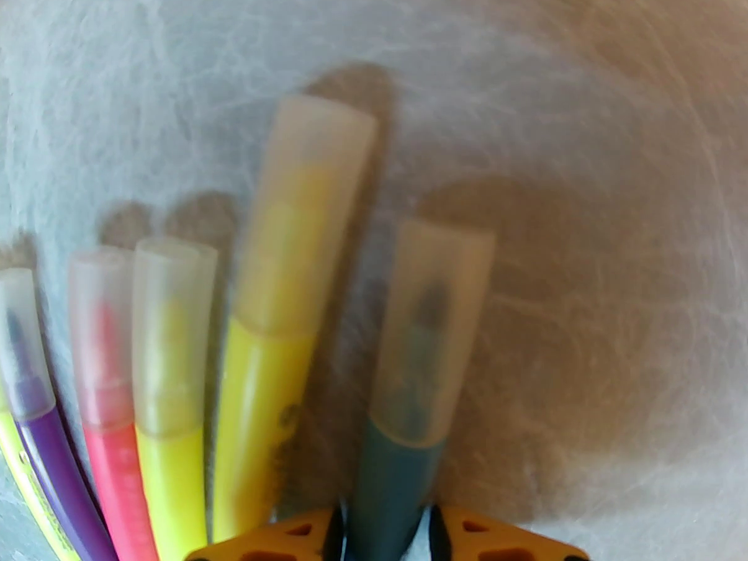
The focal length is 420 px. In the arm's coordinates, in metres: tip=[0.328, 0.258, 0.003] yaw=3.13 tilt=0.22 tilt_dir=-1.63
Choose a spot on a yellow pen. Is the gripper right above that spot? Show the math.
Yellow pen: pixel (320, 141)
Going straight down, the gripper lands at: (384, 511)
Error right in the picture ≈ -0.010 m
Error up in the picture ≈ 0.080 m
Picture right, in the arm's axes = (cos(yaw), sin(yaw)) = (cos(3.13), sin(3.13)) = (-1.000, 0.012)
Picture up, in the arm's axes = (-sin(yaw), cos(yaw)) = (-0.012, -1.000)
Move = error right * picture right + error up * picture up = -0.010 * (-1.000, 0.012) + 0.080 * (-0.012, -1.000) = (0.009, -0.080) m
Goal = tip + move = (0.328, 0.258) + (0.009, -0.080) = (0.337, 0.178) m
Length of the move = sqrt(0.009^2 + (-0.080)^2) = 0.081 m
Lined up (within 0.02 m)? 0.081 >= 0.02, so no
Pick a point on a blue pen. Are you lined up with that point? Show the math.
Blue pen: pixel (442, 267)
Going straight down, the gripper lands at: (384, 511)
Error right in the picture ≈ 0.009 m
Error up in the picture ≈ 0.059 m
Picture right, in the arm's axes = (cos(yaw), sin(yaw)) = (cos(3.13), sin(3.13)) = (-1.000, 0.012)
Picture up, in the arm's axes = (-sin(yaw), cos(yaw)) = (-0.012, -1.000)
Move = error right * picture right + error up * picture up = 0.009 * (-1.000, 0.012) + 0.059 * (-0.012, -1.000) = (-0.010, -0.059) m
Goal = tip + move = (0.328, 0.258) + (-0.010, -0.059) = (0.318, 0.199) m
Length of the move = sqrt((-0.010)^2 + (-0.059)^2) = 0.060 m
Lined up (within 0.02 m)? 0.060 >= 0.02, so no
